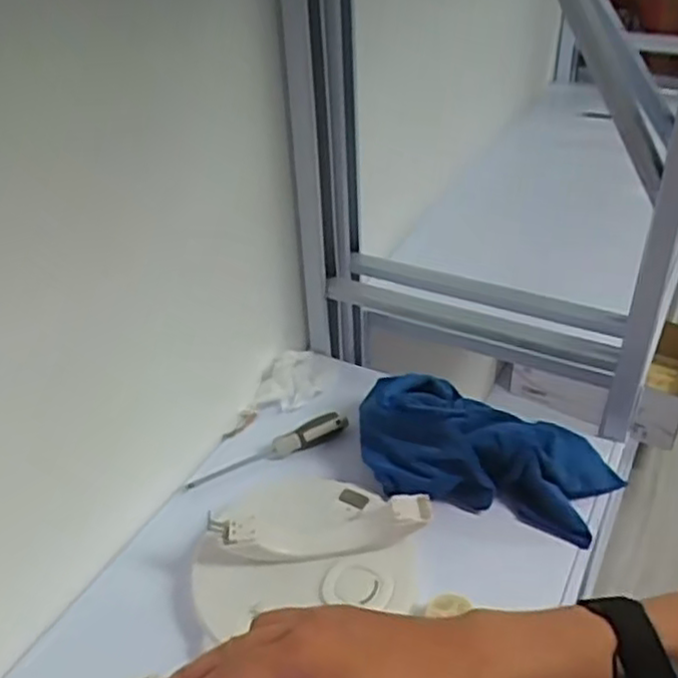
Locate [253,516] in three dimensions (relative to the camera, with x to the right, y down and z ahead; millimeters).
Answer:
(-79, 162, 665)

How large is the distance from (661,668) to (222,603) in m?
0.39

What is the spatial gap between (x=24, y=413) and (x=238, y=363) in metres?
0.26

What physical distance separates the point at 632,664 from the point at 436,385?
464mm

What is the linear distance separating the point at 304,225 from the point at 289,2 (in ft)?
0.84

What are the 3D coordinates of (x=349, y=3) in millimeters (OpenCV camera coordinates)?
(12, -368, 797)

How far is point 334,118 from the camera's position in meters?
0.82

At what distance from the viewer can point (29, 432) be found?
2.885ft

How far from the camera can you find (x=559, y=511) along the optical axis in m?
0.73

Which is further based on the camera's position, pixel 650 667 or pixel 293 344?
pixel 293 344

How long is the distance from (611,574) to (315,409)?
55.95 inches

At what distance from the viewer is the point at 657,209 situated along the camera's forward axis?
0.70 meters

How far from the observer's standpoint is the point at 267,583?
2.148 ft

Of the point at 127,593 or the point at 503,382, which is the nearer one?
the point at 127,593

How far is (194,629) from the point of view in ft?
2.07

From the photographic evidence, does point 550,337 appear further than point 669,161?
Yes

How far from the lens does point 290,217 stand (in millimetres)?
874

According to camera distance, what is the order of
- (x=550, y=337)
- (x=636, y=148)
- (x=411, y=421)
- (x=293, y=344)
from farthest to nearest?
1. (x=293, y=344)
2. (x=550, y=337)
3. (x=411, y=421)
4. (x=636, y=148)

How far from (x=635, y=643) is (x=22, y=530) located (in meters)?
0.73

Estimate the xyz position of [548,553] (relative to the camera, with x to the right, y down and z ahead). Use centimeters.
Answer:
(20.4, 20.8, 70.7)

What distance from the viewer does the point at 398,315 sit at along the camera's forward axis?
936 millimetres

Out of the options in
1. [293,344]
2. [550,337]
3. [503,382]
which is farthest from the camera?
[503,382]

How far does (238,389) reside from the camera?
924 millimetres
